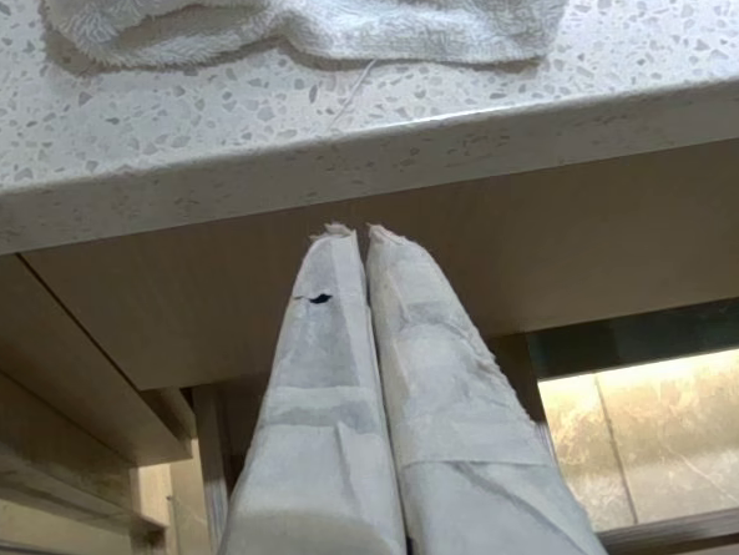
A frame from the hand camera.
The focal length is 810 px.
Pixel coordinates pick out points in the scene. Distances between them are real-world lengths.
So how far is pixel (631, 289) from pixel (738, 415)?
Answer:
Around 649 mm.
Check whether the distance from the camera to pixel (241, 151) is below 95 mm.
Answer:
No.
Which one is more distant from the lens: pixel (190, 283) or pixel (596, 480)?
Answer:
Pixel (596, 480).
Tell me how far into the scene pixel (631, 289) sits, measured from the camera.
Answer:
Around 538 mm.
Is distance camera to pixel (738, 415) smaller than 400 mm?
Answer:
No.
